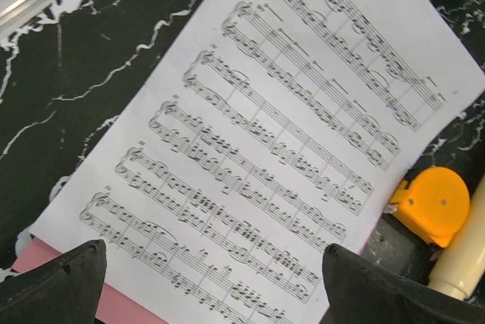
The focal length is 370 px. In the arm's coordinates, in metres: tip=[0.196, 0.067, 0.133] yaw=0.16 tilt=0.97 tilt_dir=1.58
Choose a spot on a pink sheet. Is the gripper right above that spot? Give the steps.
Pink sheet: at (121, 314)
Spot straight below the gripper: (178, 245)
Offset right in the picture ~ -0.039 m
Offset up in the picture ~ -0.048 m
Picture right, in the arm's axes = (cos(yaw), sin(yaw)) = (cos(0.16), sin(0.16)) = (0.987, 0.159)
Picture up, in the arm's axes = (-sin(yaw), cos(yaw)) = (-0.159, 0.987)
Move = offset right * picture right + offset up * picture up = -0.039 * (0.987, 0.159) + (-0.048) * (-0.159, 0.987) = (-0.031, -0.054) m
Target = tip + move = (0.196, 0.067) + (-0.031, -0.054) = (0.165, 0.013) m
Length of the move = sqrt((-0.031)**2 + (-0.054)**2) = 0.062 m
Lined up (within 0.02 m)? 0.062 >= 0.02, so no
